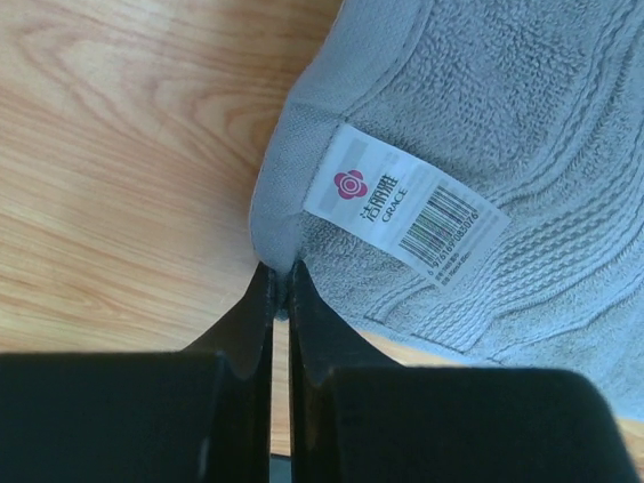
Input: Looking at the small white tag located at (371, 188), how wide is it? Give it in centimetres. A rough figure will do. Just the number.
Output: 3
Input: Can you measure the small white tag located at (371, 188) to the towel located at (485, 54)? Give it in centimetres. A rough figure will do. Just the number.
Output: 4
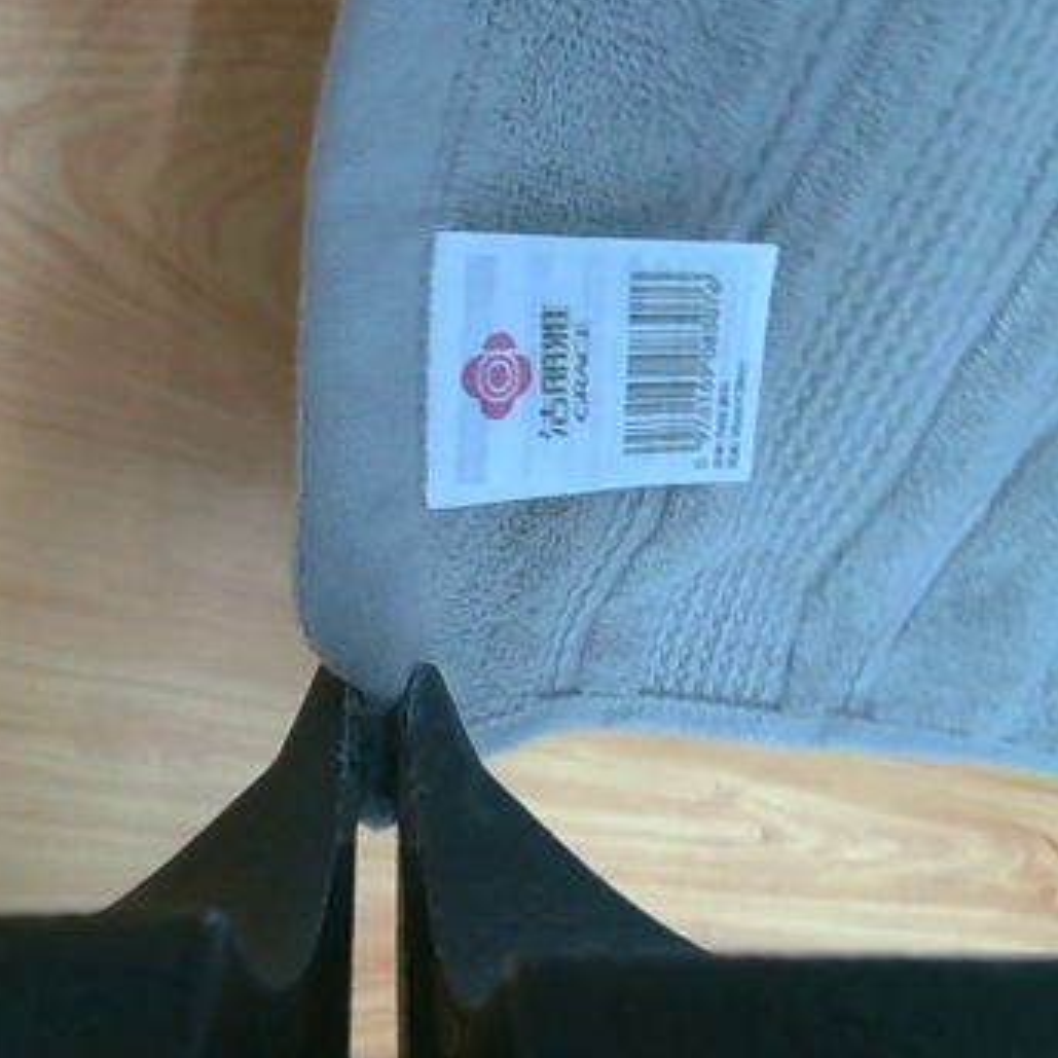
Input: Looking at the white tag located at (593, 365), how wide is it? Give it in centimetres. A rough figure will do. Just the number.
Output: 3
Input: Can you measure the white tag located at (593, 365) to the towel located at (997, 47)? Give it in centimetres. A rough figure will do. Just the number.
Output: 6
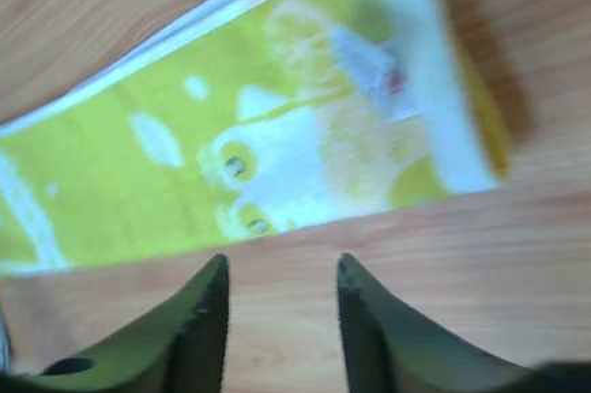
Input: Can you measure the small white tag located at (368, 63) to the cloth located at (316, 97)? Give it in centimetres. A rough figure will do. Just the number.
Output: 3
